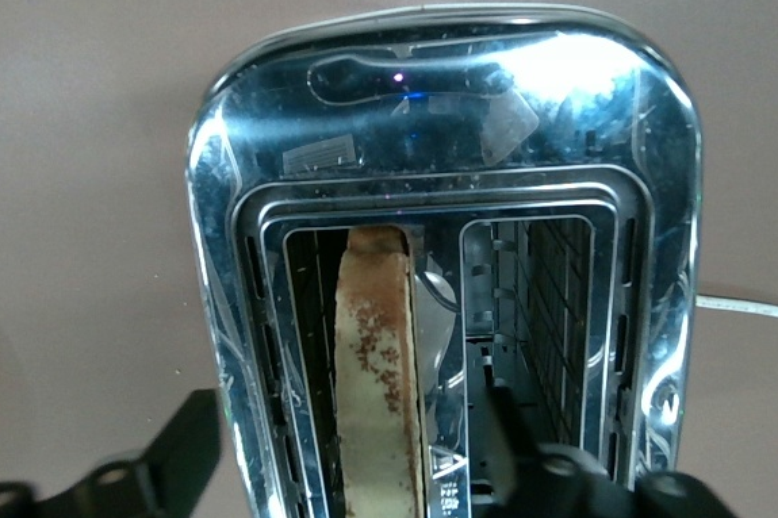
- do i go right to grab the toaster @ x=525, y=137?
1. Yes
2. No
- 1.
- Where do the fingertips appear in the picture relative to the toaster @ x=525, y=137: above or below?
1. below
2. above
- 1.
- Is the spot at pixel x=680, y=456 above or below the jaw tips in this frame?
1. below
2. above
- 1.
